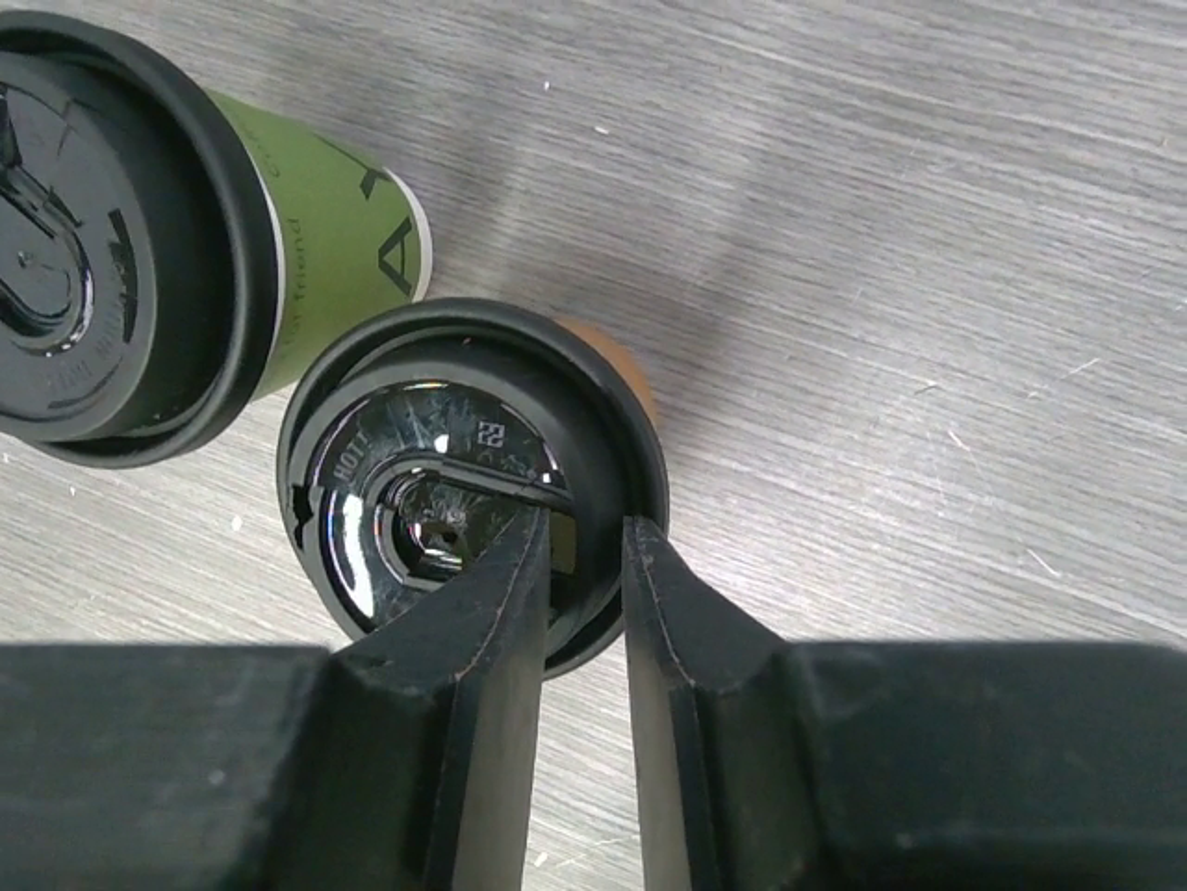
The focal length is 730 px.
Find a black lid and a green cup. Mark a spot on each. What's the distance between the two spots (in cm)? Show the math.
Black lid: pixel (455, 413), depth ≈ 14.6 cm
Green cup: pixel (195, 242), depth ≈ 13.5 cm
Gap across the image ≈ 5.7 cm
Depth gap = 14.6 − 13.5 = 1.1 cm
Total distance = √(gap across the image² + depth gap²) = √(5.7² + 1.1²) = 5.8 cm
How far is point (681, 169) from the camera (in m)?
0.218
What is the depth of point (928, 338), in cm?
21.4
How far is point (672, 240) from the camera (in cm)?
22.4
